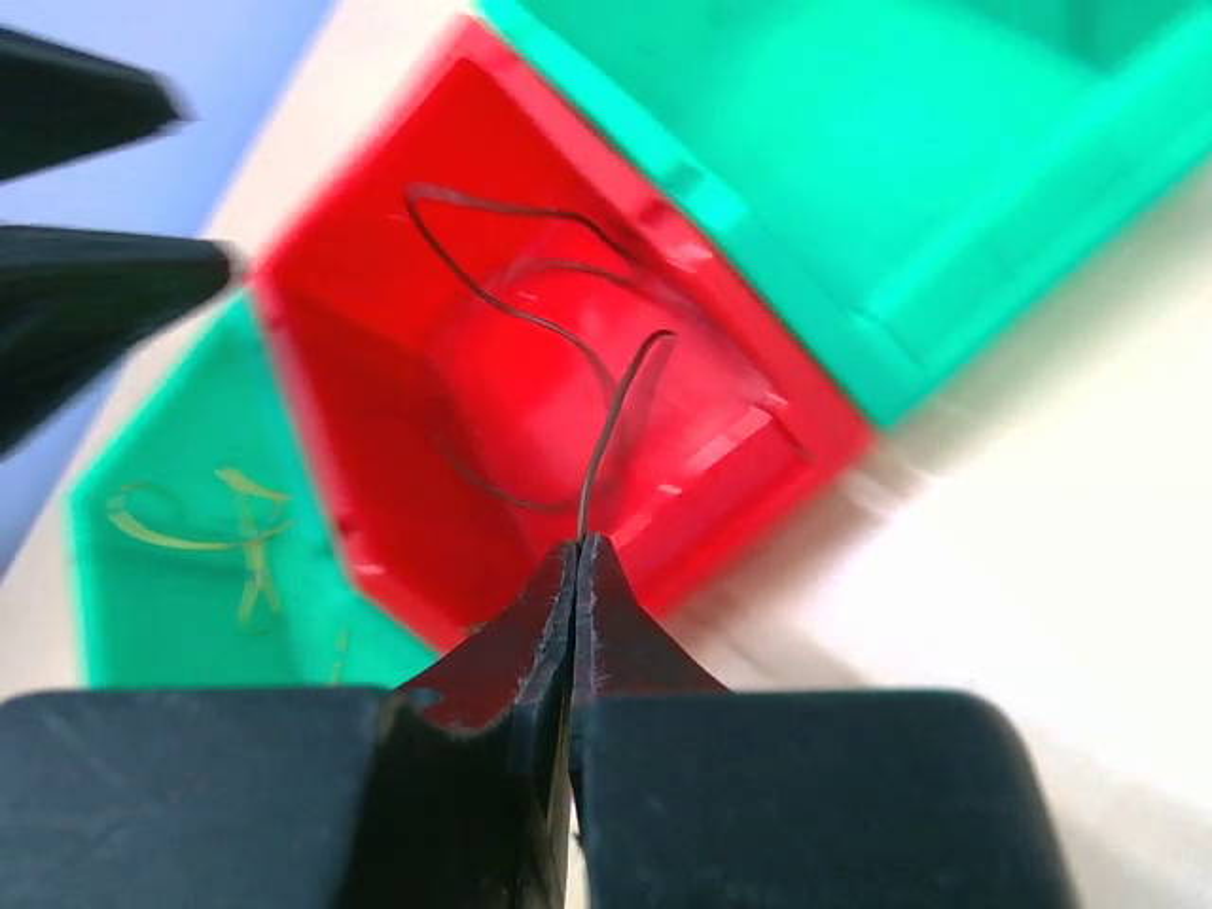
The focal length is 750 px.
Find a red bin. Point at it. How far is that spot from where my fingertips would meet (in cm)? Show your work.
Where the fingertips would meet: at (583, 556), depth ~ 14.9 cm
Red bin: at (444, 411), depth ~ 28.7 cm
Ahead = object depth - fingertip depth = 28.7 - 14.9 = 13.8 cm
Right of the fingertips ~ -5.8 cm
Down from the fingertips ~ -3.7 cm
Total distance = sqrt(ahead**2 + right**2 + down**2) = sqrt(13.8**2 + (-5.8)**2 + (-3.7)**2) = 15.4 cm
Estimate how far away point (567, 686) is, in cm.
8.2
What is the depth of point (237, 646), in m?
0.283
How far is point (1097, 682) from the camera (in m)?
0.165
